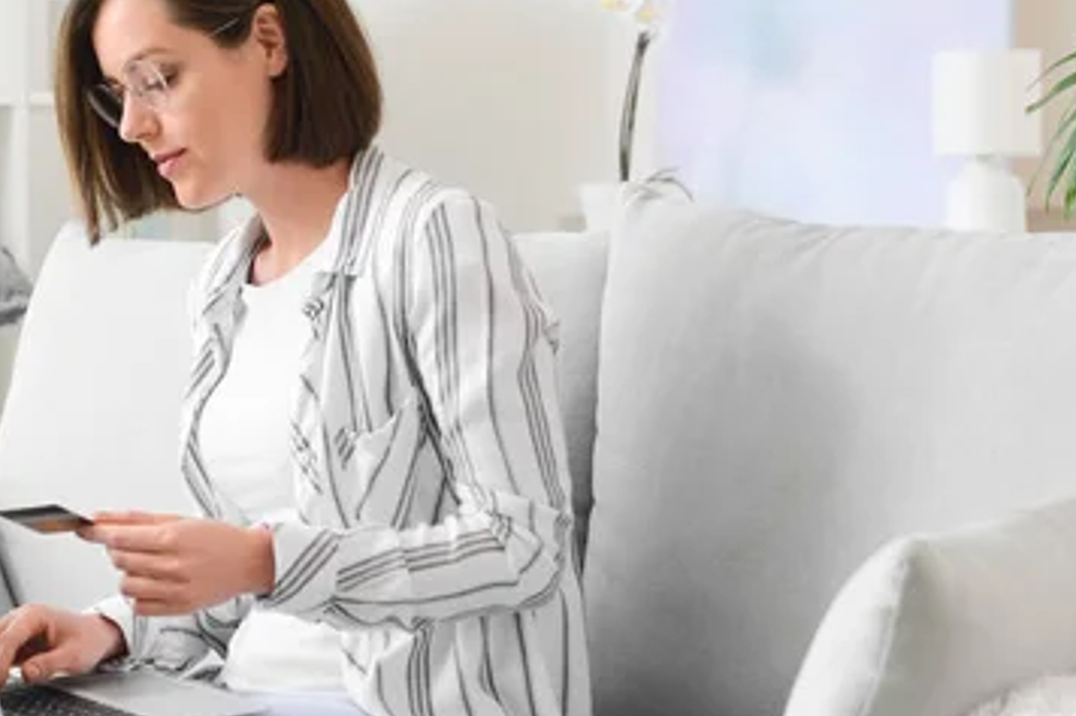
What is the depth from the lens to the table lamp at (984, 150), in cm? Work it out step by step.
Edges: (990, 49), (988, 231)
Physical span across the line of sight ≈ 22.5 cm
Span in the image = √((990 − 988)² + (231 − 49)²) = 182 px
Focal length ≈ 2570 px
Distance from the camera = focal length × physical span ÷ span in the image = 2570 × 22.5 ÷ 182 = 317.7 cm
